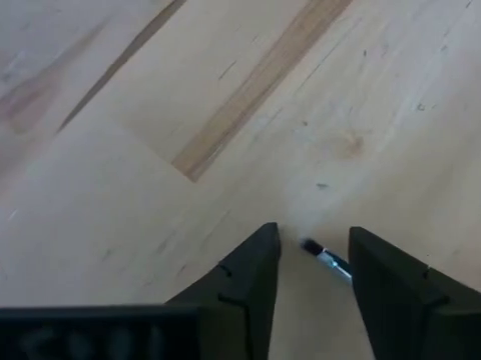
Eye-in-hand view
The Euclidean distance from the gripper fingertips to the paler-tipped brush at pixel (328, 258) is 0.008 metres.
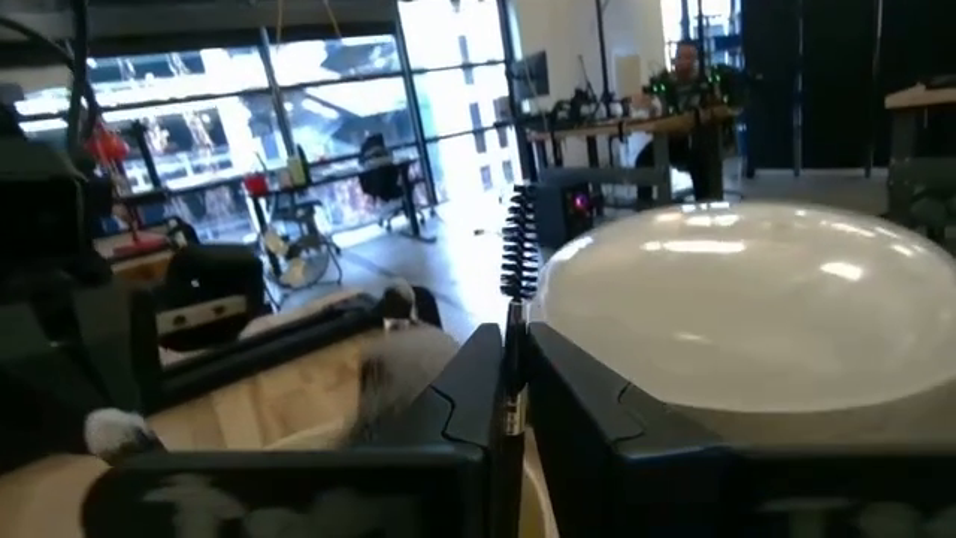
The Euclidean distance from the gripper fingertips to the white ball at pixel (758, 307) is 0.050 metres.
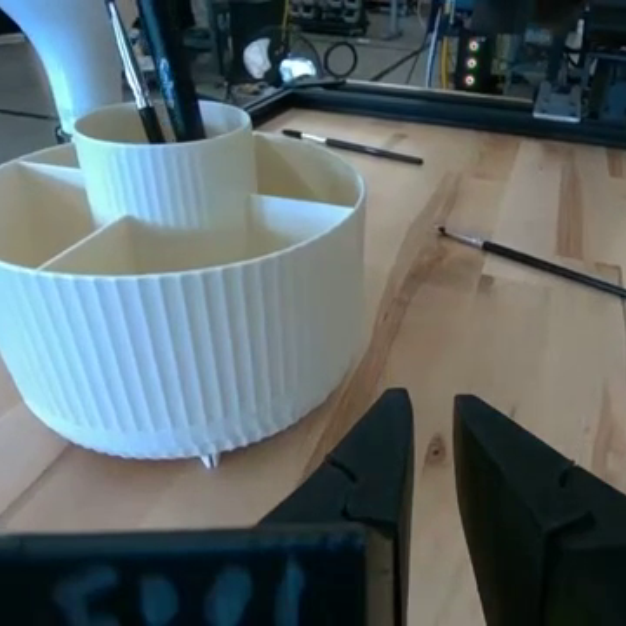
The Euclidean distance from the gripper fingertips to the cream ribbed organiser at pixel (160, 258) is 0.134 metres.
